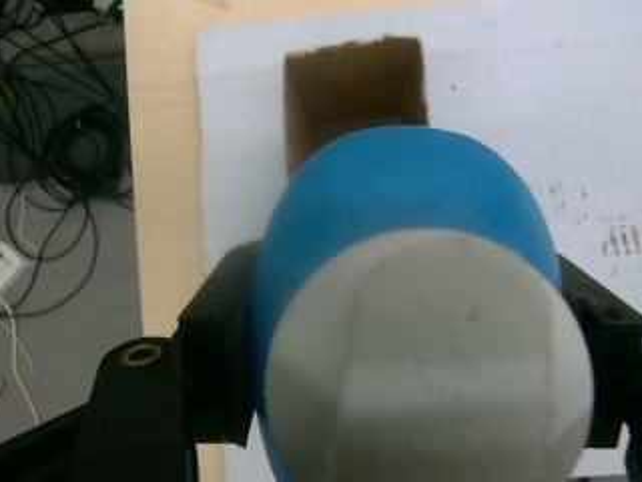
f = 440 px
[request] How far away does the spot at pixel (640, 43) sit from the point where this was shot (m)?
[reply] Roughly 0.433 meters.
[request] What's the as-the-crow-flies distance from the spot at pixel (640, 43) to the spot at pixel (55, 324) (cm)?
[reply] That's roughly 144.2 centimeters.
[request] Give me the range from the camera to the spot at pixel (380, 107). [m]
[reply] Maybe 0.432 meters.
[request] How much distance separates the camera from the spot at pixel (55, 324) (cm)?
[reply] The spot at pixel (55, 324) sits about 127.2 centimeters away.
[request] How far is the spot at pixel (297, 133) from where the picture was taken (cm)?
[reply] I'd say 35.2 centimeters.
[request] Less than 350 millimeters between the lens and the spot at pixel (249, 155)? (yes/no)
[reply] No.
